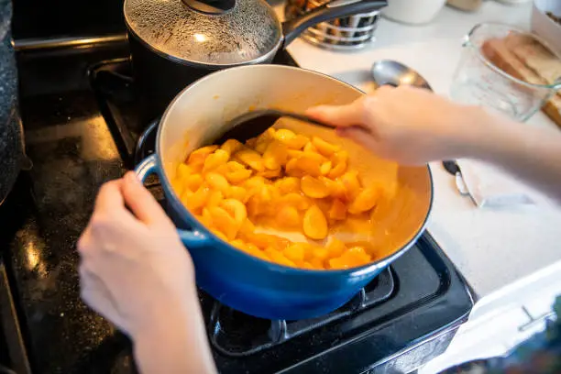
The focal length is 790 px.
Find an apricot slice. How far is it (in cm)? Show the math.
Pixel: (314, 224)
Edge pixels: (312, 205), (318, 239)
Size in the image = sqrt((318 - 312)^2 + (239 - 205)^2) = 35 px
Real size: about 3.4 cm
Depth = focal length * real size / size in the image = 790 * 3.4 / 35 = 76.7 cm
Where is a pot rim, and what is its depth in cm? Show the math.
Pixel: (263, 262)
Edge pixels: (161, 122), (392, 259)
Size in the image = sqrt((392 - 161)^2 + (259 - 122)^2) = 269 px
Real size: about 22.2 cm
Depth = focal length * real size / size in the image = 790 * 22.2 / 269 = 65.2 cm
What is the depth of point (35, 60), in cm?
94.3
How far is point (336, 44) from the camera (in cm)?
107.7
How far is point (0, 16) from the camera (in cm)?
66.8
